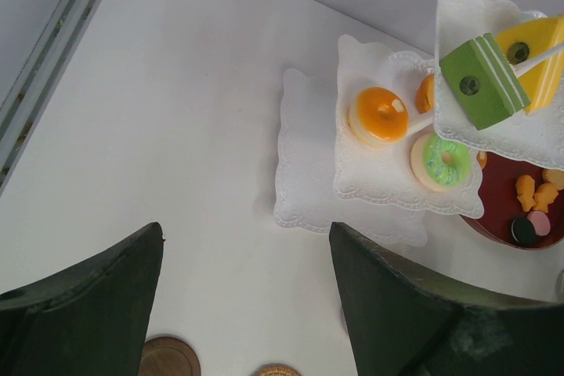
Q1. If a plan requires the orange doughnut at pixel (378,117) to be left of the gripper in the camera view, is that requirement met?
A) yes B) no
A1. B)

Q2. Which edge of the photo, right or left, is the green striped pastry nearer to?
A) left B) right
A2. B)

Q3. Should a gripper that must stay clear of the green striped pastry avoid moving right from the orange doughnut, as seen by the camera?
A) yes B) no
A3. A)

Q4. Suppose a depth-based mist overlay is applied to the picture. Which of the green striped pastry or the orange doughnut would be hidden less by the mist?
A) the green striped pastry B) the orange doughnut
A4. A)

Q5. A gripper starting at the camera moves straight at a fixed speed. Which of the orange doughnut or the green striped pastry takes less time to reach?
A) the green striped pastry B) the orange doughnut
A5. A)

